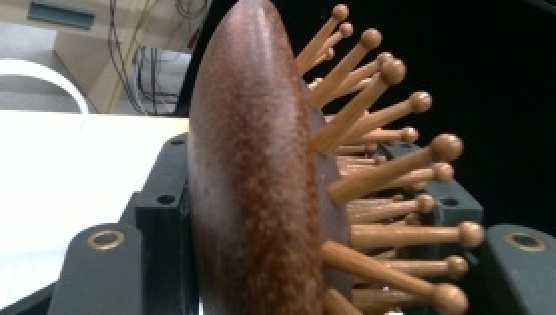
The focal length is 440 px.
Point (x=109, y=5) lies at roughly 1425 mm from the camera.
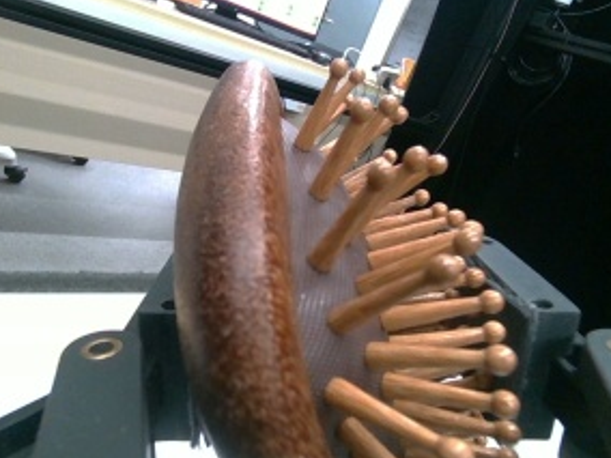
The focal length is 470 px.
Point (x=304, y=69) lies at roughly 1354 mm from the camera.
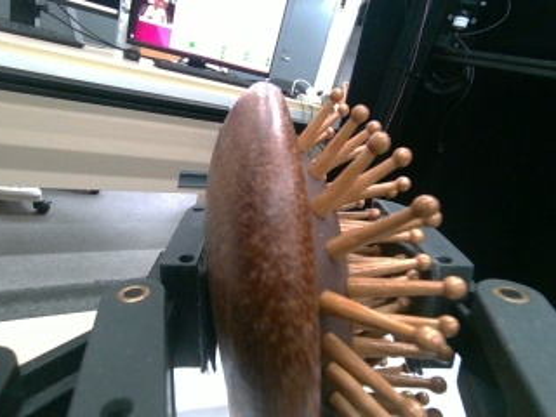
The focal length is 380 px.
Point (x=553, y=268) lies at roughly 1079 mm from the camera.
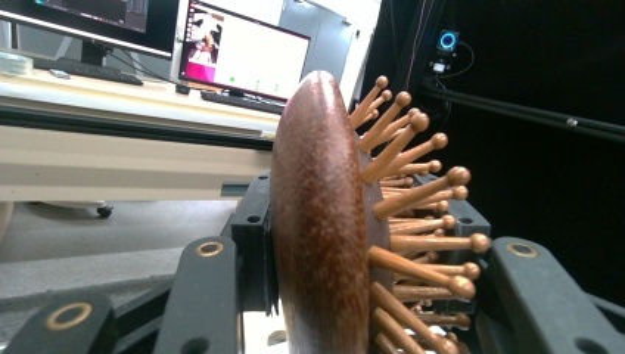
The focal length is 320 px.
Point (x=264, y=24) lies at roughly 1572 mm from the camera.
